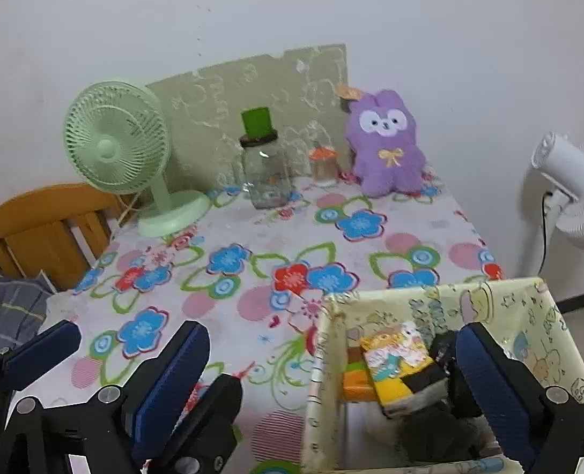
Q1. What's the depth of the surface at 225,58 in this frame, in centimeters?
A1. 61.1 centimeters.

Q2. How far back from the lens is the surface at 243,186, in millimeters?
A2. The depth is 750 millimeters.

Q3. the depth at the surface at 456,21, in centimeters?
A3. Its depth is about 51.9 centimeters.

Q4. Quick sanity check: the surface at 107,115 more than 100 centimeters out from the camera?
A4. no

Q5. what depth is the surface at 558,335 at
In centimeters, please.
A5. About 18.1 centimeters from the camera.

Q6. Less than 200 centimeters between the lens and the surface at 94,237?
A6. yes

